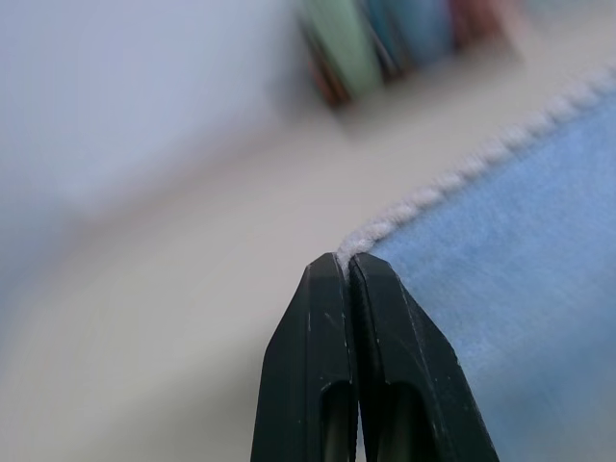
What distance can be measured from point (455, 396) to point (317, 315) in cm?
2.6

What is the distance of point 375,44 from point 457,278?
1.229ft

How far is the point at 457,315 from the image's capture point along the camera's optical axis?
10.7 cm

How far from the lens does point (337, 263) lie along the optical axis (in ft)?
0.301

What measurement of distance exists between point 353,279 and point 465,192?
4.4 centimetres

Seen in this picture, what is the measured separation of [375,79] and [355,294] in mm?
389

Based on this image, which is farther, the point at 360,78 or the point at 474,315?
the point at 360,78

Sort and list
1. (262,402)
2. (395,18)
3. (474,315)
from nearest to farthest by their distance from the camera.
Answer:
(262,402)
(474,315)
(395,18)

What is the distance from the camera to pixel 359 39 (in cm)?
39.3

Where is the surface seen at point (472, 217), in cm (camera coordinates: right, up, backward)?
(4.5, 0.4, -10.6)

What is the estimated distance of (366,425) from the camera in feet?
0.217

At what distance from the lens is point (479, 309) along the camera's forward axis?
0.358 feet

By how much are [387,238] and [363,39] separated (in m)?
0.364

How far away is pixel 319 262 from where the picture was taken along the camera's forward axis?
3.59 inches

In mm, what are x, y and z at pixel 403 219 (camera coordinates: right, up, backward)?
(24, 3, -98)

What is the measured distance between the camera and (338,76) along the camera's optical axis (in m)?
0.419

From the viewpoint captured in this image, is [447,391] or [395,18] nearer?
[447,391]

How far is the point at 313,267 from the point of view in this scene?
8.8 cm

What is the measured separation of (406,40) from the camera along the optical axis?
39.9 cm

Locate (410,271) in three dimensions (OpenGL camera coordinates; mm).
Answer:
(27, -11, -101)

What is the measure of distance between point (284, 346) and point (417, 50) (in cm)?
41.1

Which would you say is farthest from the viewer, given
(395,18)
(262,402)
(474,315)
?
(395,18)
